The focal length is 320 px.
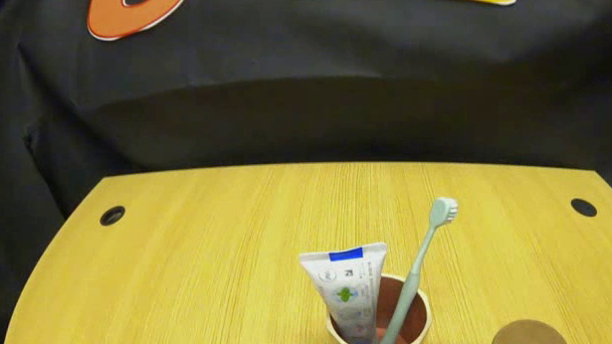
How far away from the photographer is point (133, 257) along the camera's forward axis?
372 millimetres

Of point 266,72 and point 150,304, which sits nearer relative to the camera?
point 150,304

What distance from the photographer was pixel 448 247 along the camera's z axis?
1.090ft

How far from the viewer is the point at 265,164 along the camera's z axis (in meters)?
0.573

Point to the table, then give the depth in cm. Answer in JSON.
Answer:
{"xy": [184, 284], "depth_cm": 32.1}

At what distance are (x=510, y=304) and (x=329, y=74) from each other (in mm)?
419

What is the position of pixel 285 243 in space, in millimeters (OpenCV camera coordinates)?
(-27, 93, 368)

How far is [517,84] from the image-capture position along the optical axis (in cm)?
40.9

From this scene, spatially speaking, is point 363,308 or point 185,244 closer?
point 363,308

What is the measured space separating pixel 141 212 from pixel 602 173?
0.879 m

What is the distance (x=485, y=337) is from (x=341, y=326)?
153 millimetres

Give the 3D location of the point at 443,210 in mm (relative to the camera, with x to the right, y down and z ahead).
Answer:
(82, 25, 177)

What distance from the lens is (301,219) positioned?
0.411m

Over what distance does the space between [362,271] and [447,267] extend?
7.78 inches

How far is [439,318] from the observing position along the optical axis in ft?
0.789

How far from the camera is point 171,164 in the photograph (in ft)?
1.941

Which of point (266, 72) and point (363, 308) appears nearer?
point (363, 308)

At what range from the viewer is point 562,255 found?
28.9cm
